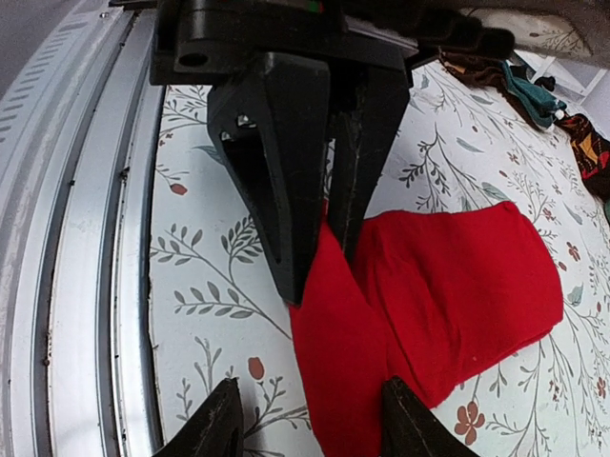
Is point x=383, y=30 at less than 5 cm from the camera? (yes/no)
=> no
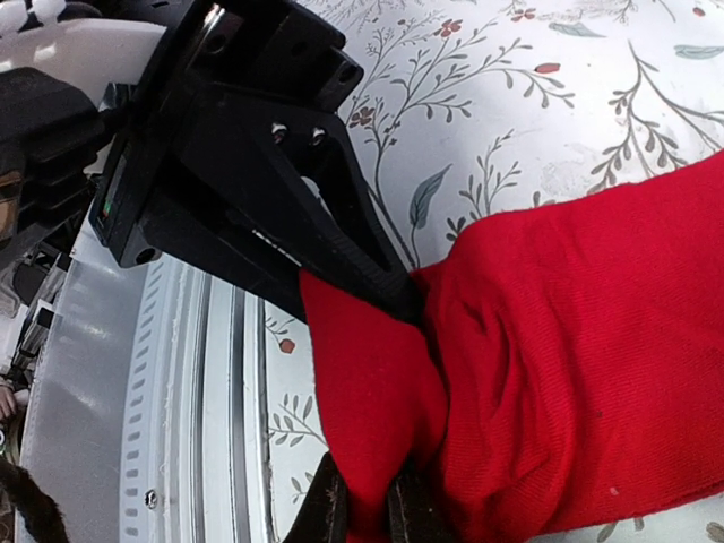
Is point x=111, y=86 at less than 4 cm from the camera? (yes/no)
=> no
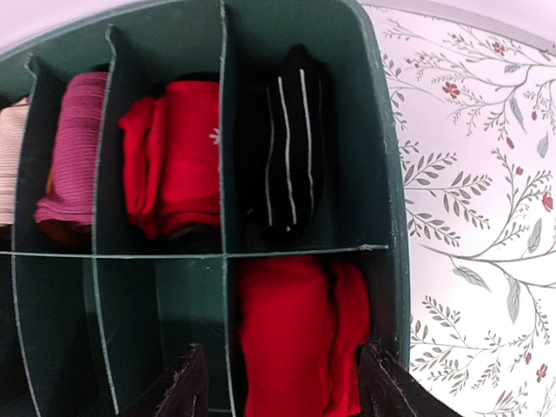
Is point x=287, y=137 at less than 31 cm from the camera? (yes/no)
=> yes
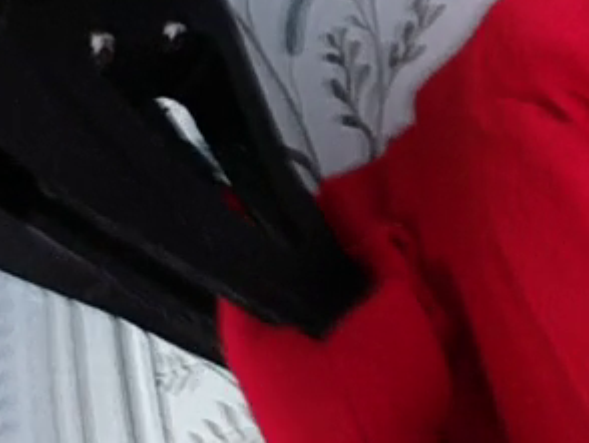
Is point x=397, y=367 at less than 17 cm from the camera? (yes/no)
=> yes
